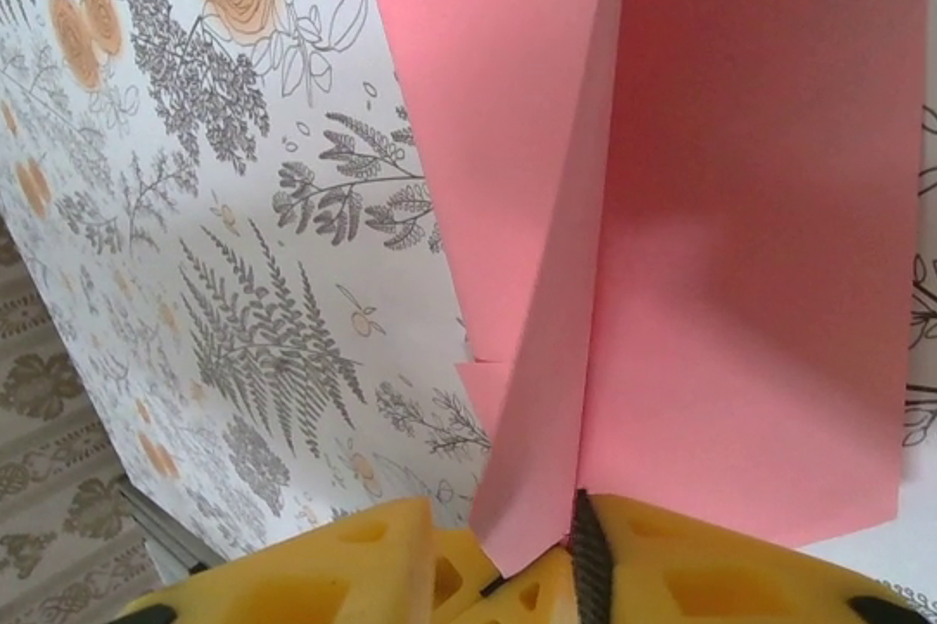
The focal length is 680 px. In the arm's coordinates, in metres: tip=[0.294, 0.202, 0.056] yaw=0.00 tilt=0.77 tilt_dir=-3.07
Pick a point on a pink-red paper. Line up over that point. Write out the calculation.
Pink-red paper: pixel (730, 396)
Where the gripper would land: (681, 374)
Gap right in the image: about 0.010 m
Gap up in the image: about -0.001 m
Image right, in the arm's axes = (cos(yaw), sin(yaw)) = (cos(0.00), sin(0.00)) = (1.000, 0.000)
Image up, in the arm's axes = (-sin(yaw), cos(yaw)) = (0.000, 1.000)
Move = gap right * image right + gap up * image up = 0.010 * (1.000, 0.000) + (-0.001) * (0.000, 1.000) = (0.010, -0.001) m
New position = tip + move = (0.294, 0.202) + (0.010, -0.001) = (0.304, 0.201) m
Length of the move = sqrt(0.010^2 + (-0.001)^2) = 0.010 m
Already lined up (within 0.02 m)? 0.010 < 0.02, so yes
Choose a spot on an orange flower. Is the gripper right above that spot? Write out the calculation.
Orange flower: pixel (73, 35)
Where the gripper would land: (681, 374)
Gap right in the image: about -0.277 m
Gap up in the image: about 0.034 m
Image right, in the arm's axes = (cos(yaw), sin(yaw)) = (cos(0.00), sin(0.00)) = (1.000, 0.000)
Image up, in the arm's axes = (-sin(yaw), cos(yaw)) = (0.000, 1.000)
Move = gap right * image right + gap up * image up = -0.277 * (1.000, 0.000) + 0.034 * (0.000, 1.000) = (-0.277, 0.034) m
New position = tip + move = (0.294, 0.202) + (-0.277, 0.034) = (0.017, 0.236) m
Length of the move = sqrt((-0.277)^2 + 0.034^2) = 0.279 m
Lined up (within 0.02 m)? 0.279 >= 0.02, so no
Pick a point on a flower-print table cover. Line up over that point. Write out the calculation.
Flower-print table cover: pixel (170, 82)
Where the gripper would land: (681, 374)
Gap right in the image: about -0.193 m
Gap up in the image: about 0.027 m
Image right, in the arm's axes = (cos(yaw), sin(yaw)) = (cos(0.00), sin(0.00)) = (1.000, 0.000)
Image up, in the arm's axes = (-sin(yaw), cos(yaw)) = (0.000, 1.000)
Move = gap right * image right + gap up * image up = -0.193 * (1.000, 0.000) + 0.027 * (0.000, 1.000) = (-0.193, 0.027) m
New position = tip + move = (0.294, 0.202) + (-0.193, 0.027) = (0.101, 0.229) m
Length of the move = sqrt((-0.193)^2 + 0.027^2) = 0.195 m
Already lined up (within 0.02 m)? 0.195 >= 0.02, so no
